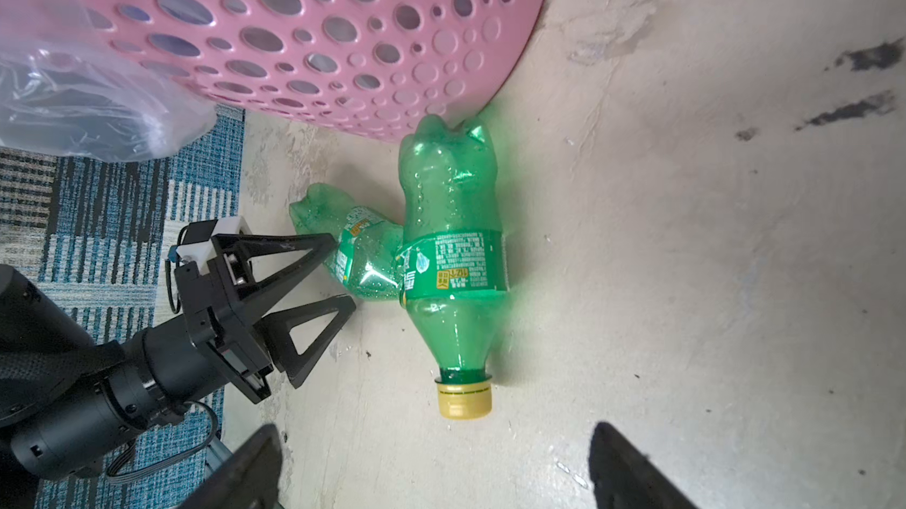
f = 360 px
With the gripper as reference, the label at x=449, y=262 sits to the right.
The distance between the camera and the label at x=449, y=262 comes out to 0.191 metres.
